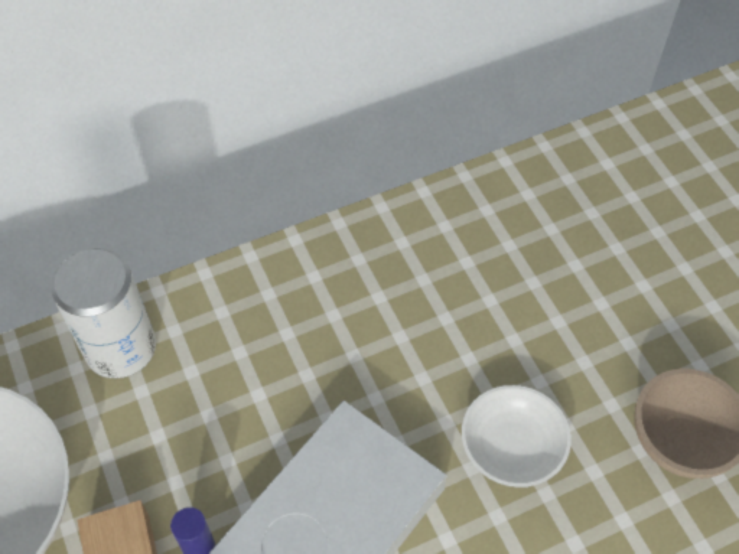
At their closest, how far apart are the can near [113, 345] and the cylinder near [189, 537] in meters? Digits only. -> 0.162
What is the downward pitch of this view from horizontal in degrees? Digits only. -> 58
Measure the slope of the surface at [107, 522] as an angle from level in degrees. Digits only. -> 0
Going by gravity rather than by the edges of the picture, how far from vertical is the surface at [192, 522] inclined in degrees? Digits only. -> 90
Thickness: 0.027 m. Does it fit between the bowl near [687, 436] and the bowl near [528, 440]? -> yes
